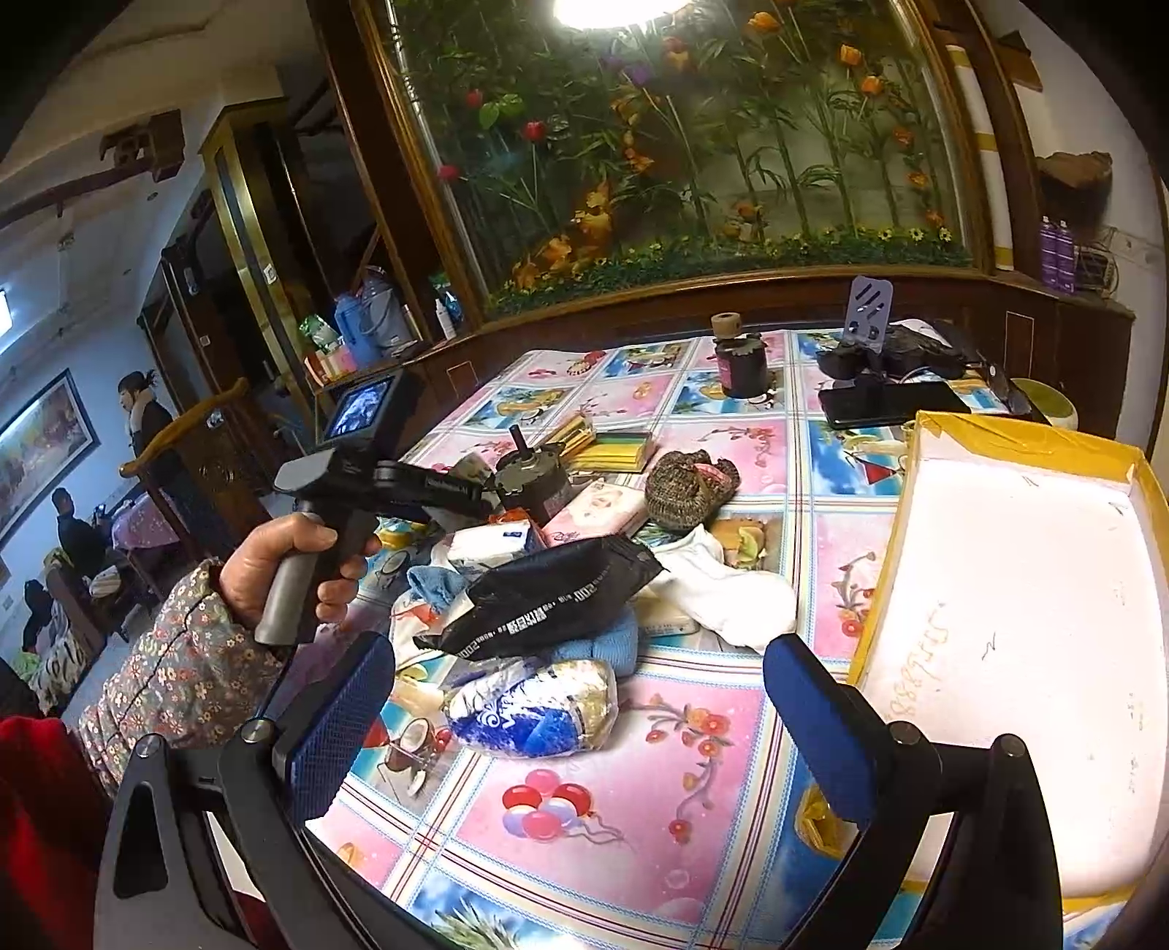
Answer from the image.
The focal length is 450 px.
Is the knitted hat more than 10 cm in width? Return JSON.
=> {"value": false}
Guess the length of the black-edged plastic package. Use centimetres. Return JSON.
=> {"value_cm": 13.3}
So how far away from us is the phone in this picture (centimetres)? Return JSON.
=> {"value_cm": 36.8}
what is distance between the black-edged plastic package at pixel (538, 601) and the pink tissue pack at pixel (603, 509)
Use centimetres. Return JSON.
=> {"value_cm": 13.9}
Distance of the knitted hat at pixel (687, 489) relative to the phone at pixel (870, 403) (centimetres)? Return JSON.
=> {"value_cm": 24.4}
